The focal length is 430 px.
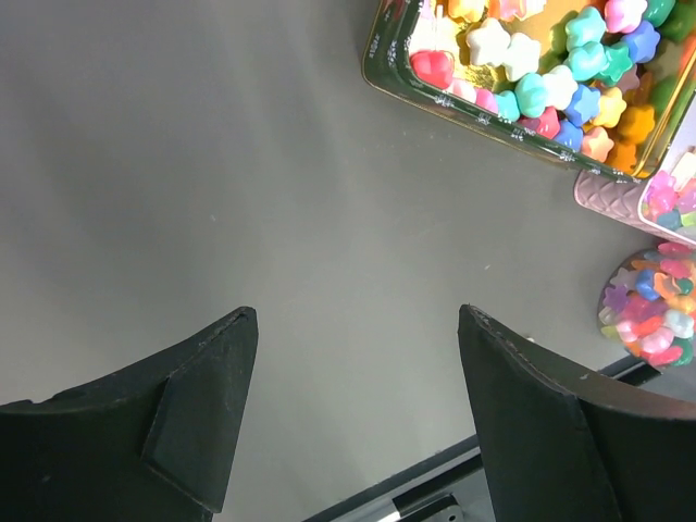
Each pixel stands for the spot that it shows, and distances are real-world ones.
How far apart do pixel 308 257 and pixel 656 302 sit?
0.836ft

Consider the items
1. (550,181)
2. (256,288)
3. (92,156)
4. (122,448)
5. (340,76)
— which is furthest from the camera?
(550,181)

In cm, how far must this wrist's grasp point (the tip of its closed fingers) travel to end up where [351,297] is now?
11.6

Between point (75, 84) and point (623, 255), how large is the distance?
0.37 m

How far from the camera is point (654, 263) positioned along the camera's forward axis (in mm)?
315

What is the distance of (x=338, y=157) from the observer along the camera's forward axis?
23.4cm

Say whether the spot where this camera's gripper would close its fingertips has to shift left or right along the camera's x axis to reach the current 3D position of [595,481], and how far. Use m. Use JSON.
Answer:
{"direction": "right", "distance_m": 0.035}

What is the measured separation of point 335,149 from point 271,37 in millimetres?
62

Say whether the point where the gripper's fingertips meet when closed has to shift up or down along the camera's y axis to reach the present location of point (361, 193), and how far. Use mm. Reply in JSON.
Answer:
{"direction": "up", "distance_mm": 59}

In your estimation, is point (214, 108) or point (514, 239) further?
point (514, 239)

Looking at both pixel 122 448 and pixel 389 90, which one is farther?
pixel 389 90

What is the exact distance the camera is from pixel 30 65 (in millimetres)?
180

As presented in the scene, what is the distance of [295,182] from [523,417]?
0.572ft

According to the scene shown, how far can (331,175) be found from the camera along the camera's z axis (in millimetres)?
236

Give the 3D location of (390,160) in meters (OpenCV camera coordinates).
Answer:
(0.021, -0.058, 0.243)

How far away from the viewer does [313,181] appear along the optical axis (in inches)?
9.20

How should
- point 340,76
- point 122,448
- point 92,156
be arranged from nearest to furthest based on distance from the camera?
point 122,448, point 92,156, point 340,76

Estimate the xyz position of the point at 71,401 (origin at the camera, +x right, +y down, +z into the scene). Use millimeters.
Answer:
(-46, 23, 68)

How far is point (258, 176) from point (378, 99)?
0.08 metres

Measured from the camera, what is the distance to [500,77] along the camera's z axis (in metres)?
0.24

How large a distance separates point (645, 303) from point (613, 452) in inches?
12.09

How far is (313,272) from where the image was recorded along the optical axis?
0.25 meters

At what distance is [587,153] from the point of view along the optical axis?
26.1cm

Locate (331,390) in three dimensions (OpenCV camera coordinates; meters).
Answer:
(-0.015, 0.087, 0.285)

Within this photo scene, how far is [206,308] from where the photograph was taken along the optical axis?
239mm

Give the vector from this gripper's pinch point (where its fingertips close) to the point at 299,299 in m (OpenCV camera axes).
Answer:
(-0.033, 0.004, 0.106)

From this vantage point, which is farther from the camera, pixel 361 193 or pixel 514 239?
pixel 514 239
